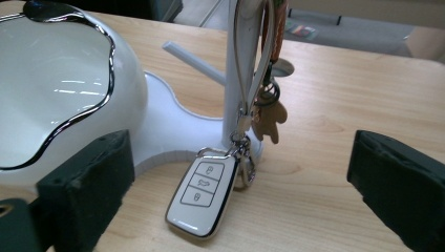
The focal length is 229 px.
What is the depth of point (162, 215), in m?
0.181
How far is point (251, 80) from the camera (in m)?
0.156
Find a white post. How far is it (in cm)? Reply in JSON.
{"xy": [234, 79], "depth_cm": 15.6}
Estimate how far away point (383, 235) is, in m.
0.175
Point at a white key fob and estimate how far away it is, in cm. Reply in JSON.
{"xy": [203, 193], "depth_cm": 16.8}
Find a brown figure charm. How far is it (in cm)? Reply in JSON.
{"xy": [270, 119], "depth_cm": 17.7}
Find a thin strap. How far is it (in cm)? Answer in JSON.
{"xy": [261, 71], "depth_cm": 14.5}
